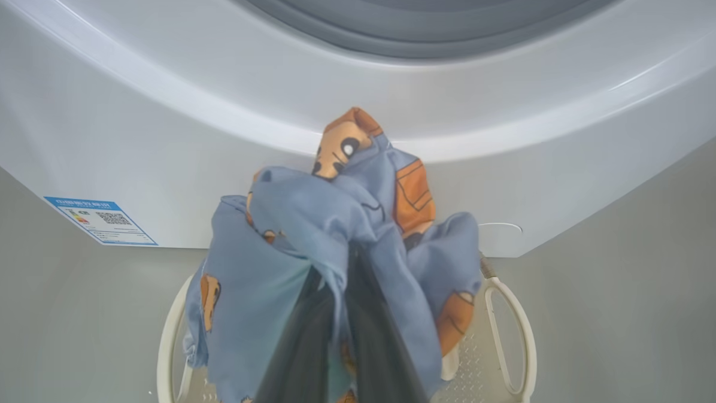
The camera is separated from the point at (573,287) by 0.460 m.
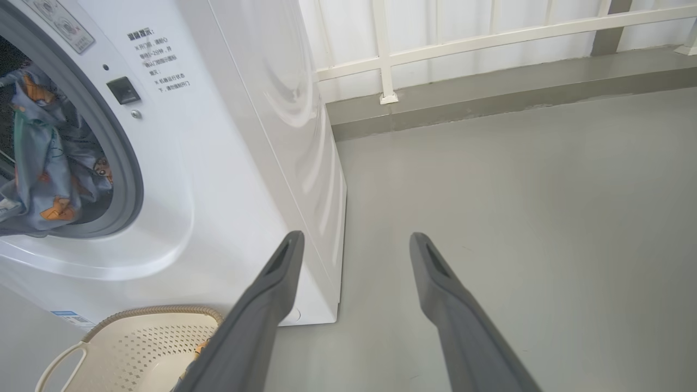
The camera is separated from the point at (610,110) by 0.829 m.
